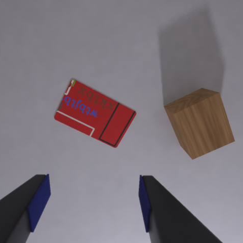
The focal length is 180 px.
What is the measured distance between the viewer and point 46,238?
0.900 ft

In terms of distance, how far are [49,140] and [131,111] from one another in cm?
10.8

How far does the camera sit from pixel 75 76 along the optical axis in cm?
20.6

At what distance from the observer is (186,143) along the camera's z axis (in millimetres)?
201

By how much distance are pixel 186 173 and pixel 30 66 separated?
23.8cm

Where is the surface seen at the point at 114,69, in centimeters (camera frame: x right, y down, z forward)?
(-0.9, -5.9, 20.7)

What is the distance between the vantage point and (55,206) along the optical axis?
0.846ft

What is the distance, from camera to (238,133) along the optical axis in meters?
0.242

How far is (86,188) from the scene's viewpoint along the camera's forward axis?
25.2 cm

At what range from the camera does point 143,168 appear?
248 mm

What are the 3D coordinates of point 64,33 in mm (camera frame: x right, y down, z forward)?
(-61, -93, 192)

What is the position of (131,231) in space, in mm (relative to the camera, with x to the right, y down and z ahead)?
(15, 167, 280)

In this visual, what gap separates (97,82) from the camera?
0.210m

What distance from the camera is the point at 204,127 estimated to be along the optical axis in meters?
0.196
